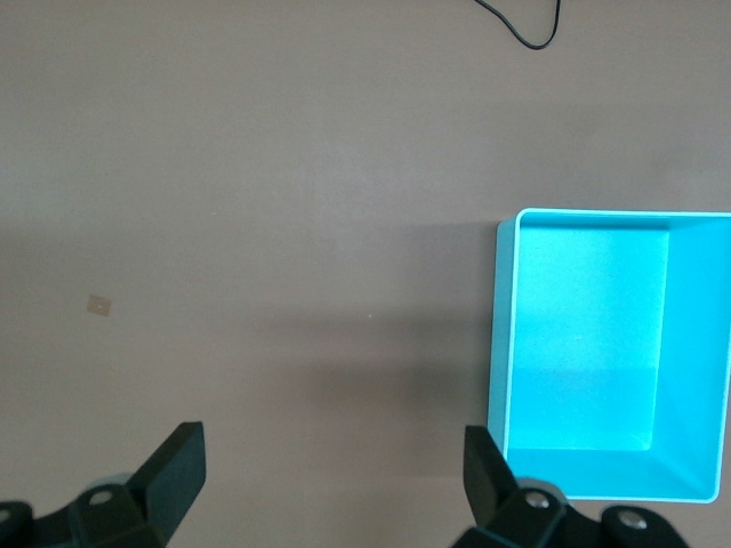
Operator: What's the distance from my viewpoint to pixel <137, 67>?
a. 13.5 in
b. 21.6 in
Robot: b. 21.6 in
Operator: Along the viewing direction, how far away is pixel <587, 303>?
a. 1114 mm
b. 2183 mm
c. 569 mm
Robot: c. 569 mm
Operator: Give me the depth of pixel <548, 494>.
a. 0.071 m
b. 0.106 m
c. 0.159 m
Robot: b. 0.106 m
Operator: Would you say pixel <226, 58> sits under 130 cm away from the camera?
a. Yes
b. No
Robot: a. Yes
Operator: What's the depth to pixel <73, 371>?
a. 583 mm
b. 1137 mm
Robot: a. 583 mm
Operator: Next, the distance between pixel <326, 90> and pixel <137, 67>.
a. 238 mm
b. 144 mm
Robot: a. 238 mm
